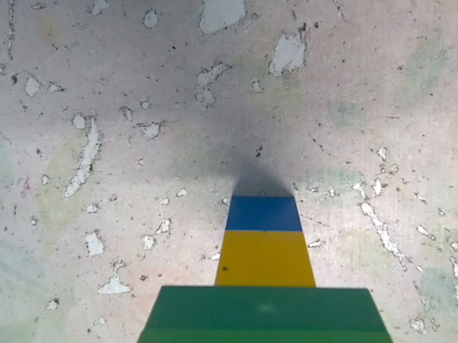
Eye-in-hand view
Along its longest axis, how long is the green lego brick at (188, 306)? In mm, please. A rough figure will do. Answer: 50 mm
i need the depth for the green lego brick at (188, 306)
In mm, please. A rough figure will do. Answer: 86 mm
